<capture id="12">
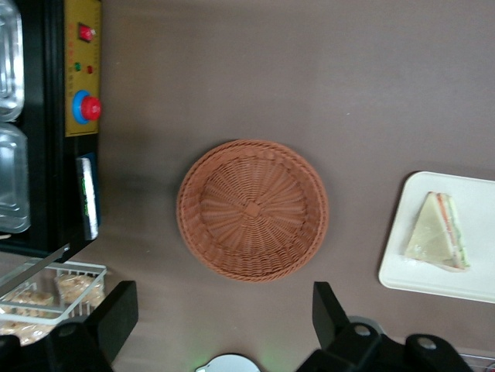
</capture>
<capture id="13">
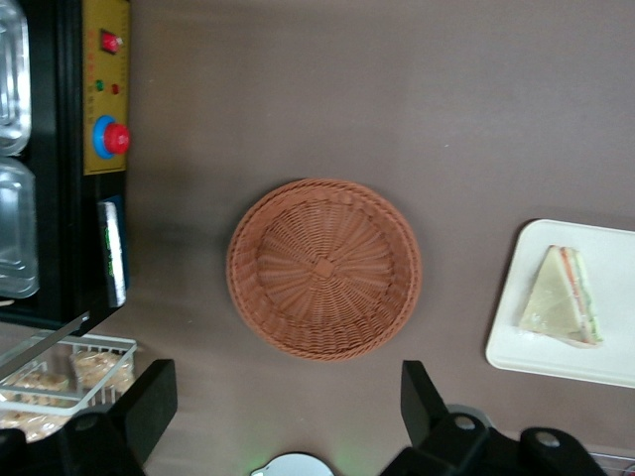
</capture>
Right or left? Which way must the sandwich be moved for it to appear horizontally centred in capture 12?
Left.

